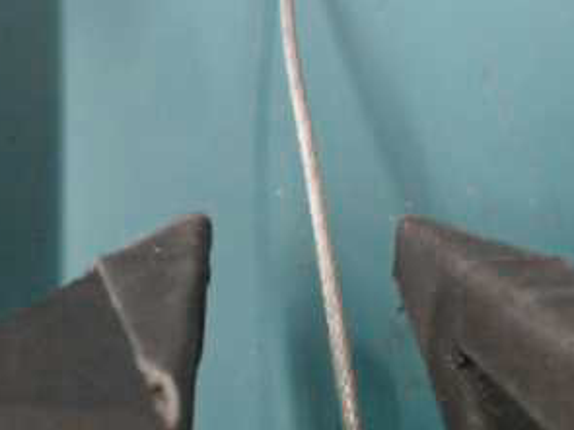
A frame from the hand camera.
**Depth check: which is nearer the camera, the spot at pixel (4, 429) or the spot at pixel (251, 337)?**
the spot at pixel (4, 429)

**What is the distance between the camera and the spot at pixel (481, 181)?**
roughly 0.198m

**The spot at pixel (22, 74) is how far from the camera?**
roughly 0.201m

**Distance between the spot at pixel (104, 86) and the spot at pixel (22, 74) please**
roughly 0.014m

**Depth to the spot at pixel (203, 425), please.**
roughly 0.190m

